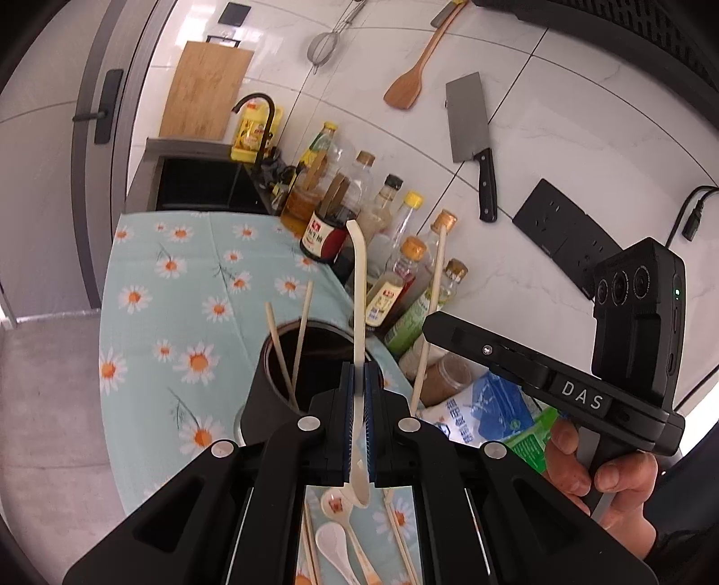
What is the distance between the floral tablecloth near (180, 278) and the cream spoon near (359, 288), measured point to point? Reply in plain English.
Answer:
Somewhere around 40.1 cm.
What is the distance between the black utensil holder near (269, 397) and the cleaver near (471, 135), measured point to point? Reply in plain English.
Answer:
Somewhere around 47.7 cm.
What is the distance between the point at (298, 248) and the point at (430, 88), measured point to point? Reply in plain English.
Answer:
Somewhere around 46.5 cm.
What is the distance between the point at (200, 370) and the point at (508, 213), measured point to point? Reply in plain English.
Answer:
Somewhere around 50.2 cm.
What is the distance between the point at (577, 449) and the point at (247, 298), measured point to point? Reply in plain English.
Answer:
Somewhere around 47.3 cm.
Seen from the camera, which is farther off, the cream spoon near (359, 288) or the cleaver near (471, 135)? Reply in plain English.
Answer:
I think the cleaver.
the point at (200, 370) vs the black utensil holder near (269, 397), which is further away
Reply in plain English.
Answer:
The point at (200, 370), it's more distant.
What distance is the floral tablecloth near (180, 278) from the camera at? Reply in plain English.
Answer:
Estimated at 39.8 cm.
